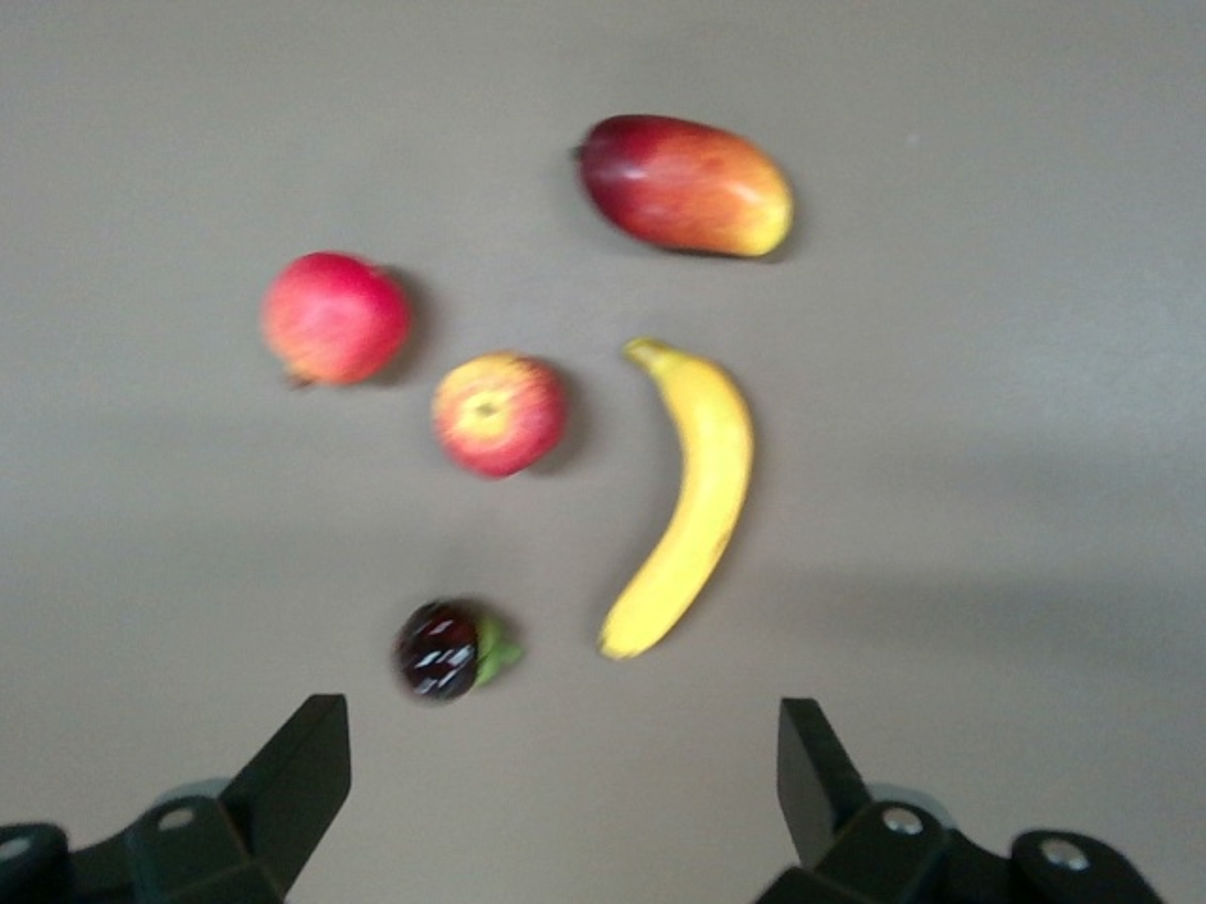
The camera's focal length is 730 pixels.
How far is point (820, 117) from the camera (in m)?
0.41
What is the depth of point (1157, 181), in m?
0.38
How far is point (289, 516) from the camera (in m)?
0.50
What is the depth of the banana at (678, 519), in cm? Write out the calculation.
True size ≈ 16.0 cm
Edge pixels: (669, 629), (692, 355)
Apparent size = sqrt((692 - 669)^2 + (629 - 355)^2) = 275 px
Depth = focal length * true size / apparent size = 730 * 16.0 / 275 = 42.5 cm
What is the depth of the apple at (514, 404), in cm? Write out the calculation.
True size ≈ 7.5 cm
Edge pixels: (442, 441), (560, 382)
Apparent size = sqrt((560 - 442)^2 + (441 - 382)^2) = 132 px
Depth = focal length * true size / apparent size = 730 * 7.5 / 132 = 41.5 cm
